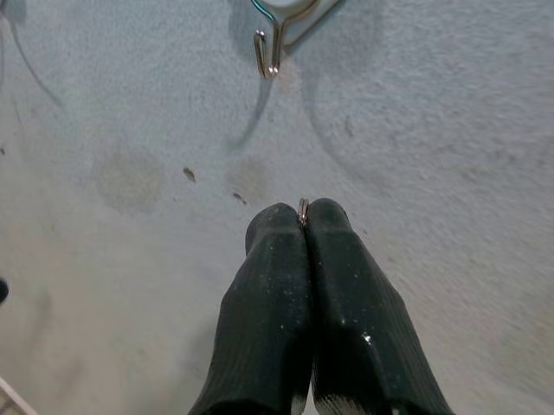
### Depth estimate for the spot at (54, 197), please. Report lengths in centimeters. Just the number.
30.7

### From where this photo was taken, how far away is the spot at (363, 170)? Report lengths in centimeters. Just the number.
14.2

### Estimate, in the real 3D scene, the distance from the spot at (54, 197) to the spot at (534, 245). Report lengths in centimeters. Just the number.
34.0

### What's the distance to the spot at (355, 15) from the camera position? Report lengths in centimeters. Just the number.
12.2

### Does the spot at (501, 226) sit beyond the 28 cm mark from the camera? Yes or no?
no

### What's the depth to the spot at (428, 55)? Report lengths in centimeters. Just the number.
11.5

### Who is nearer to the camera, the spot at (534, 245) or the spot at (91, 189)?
spot at (534, 245)

